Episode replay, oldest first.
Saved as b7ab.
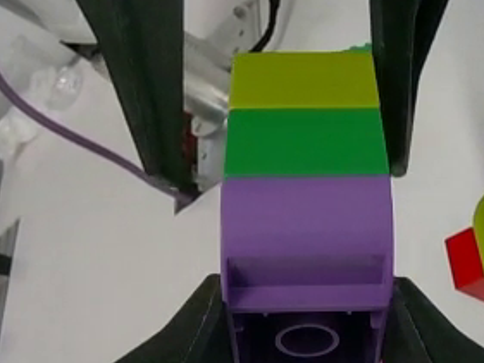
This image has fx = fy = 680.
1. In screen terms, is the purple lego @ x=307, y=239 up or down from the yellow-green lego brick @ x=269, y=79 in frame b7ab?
down
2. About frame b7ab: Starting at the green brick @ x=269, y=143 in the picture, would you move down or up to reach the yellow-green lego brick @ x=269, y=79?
up
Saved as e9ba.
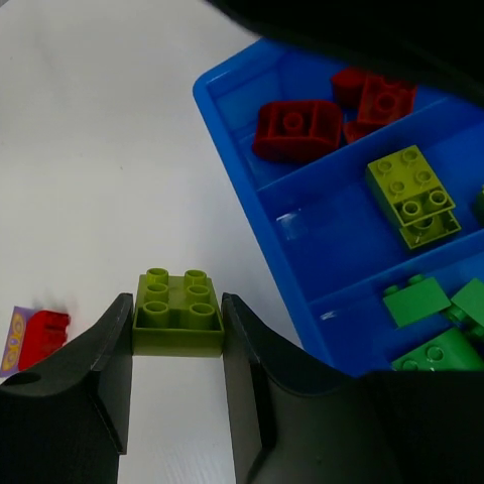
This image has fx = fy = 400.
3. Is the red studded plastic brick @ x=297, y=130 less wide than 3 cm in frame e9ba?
no
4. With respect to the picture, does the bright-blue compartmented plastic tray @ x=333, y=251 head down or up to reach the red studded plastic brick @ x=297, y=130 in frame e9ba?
up
